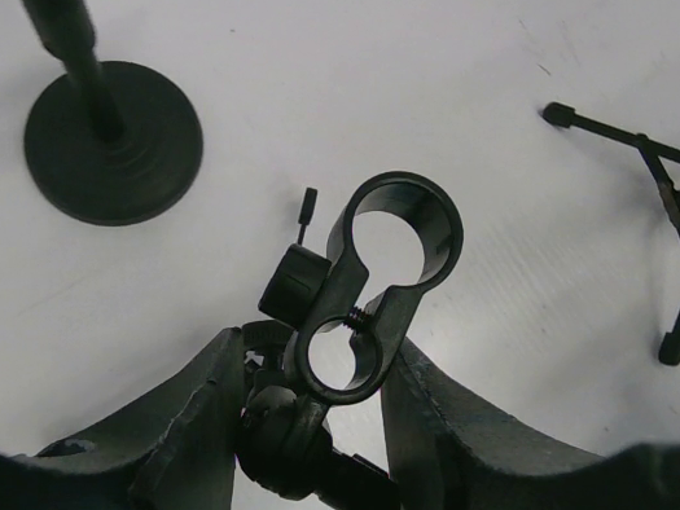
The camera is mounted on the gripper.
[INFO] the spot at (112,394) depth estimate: 12.6 in
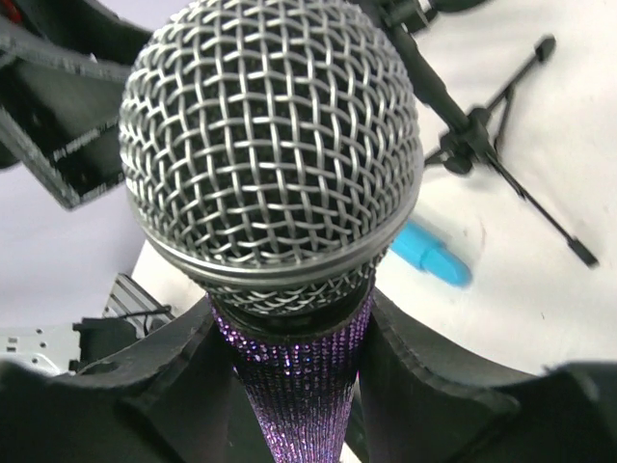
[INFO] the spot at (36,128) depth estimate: 6.8 in
